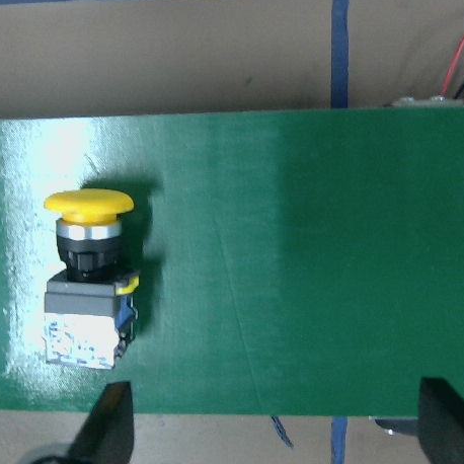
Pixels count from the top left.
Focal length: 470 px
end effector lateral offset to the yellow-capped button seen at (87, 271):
8.0 cm left
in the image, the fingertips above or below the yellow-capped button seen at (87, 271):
below
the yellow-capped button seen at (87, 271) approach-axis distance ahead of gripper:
5.7 cm
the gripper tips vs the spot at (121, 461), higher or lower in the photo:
higher
